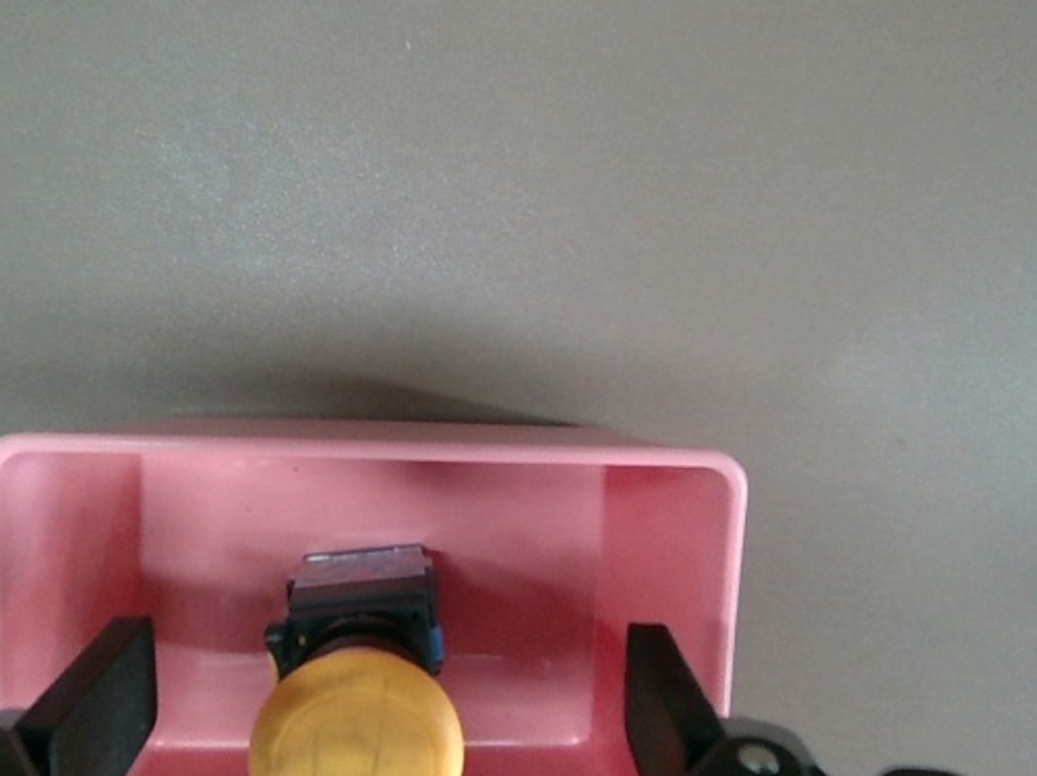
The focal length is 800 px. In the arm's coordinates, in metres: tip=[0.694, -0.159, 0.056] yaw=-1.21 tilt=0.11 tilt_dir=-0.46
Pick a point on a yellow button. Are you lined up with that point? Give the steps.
Yellow button: at (354, 756)
Spot straight below the gripper: (397, 642)
Error right in the image ≈ -0.009 m
Error up in the image ≈ -0.010 m
Image right, in the arm's axes = (cos(yaw), sin(yaw)) = (cos(-1.21), sin(-1.21)) = (0.353, -0.936)
Image up, in the arm's axes = (-sin(yaw), cos(yaw)) = (0.936, 0.353)
Move = error right * image right + error up * image up = -0.009 * (0.353, -0.936) + (-0.010) * (0.936, 0.353) = (-0.013, 0.005) m
New position = tip + move = (0.694, -0.159) + (-0.013, 0.005) = (0.681, -0.154) m
Length of the move = sqrt((-0.013)^2 + 0.005^2) = 0.014 m
Lined up (within 0.02 m)? 0.014 < 0.02, so yes
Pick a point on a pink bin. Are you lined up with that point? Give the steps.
Pink bin: at (566, 534)
Spot straight below the gripper: (397, 642)
Error right in the image ≈ 0.048 m
Error up in the image ≈ 0.005 m
Image right, in the arm's axes = (cos(yaw), sin(yaw)) = (cos(-1.21), sin(-1.21)) = (0.353, -0.936)
Image up, in the arm's axes = (-sin(yaw), cos(yaw)) = (0.936, 0.353)
Move = error right * image right + error up * image up = 0.048 * (0.353, -0.936) + 0.005 * (0.936, 0.353) = (0.022, -0.043) m
New position = tip + move = (0.694, -0.159) + (0.022, -0.043) = (0.716, -0.202) m
Length of the move = sqrt(0.022^2 + (-0.043)^2) = 0.048 m
Lined up (within 0.02 m)? 0.048 >= 0.02, so no
